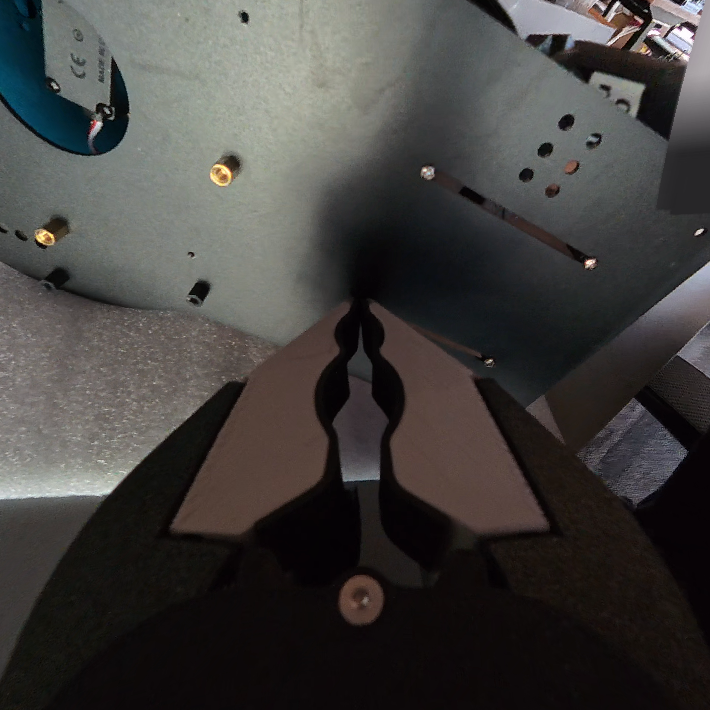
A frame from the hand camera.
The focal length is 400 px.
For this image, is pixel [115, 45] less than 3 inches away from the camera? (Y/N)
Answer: N
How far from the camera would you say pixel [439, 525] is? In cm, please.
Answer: I'd say 6.8 centimetres.
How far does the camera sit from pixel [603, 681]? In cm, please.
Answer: It's roughly 4.5 centimetres from the lens.
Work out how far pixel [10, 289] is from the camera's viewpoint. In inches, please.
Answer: The camera is 6.2 inches from pixel [10, 289].
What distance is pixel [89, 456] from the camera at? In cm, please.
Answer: Roughly 14.1 centimetres from the viewpoint.
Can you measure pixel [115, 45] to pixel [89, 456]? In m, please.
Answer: Just about 0.124 metres.
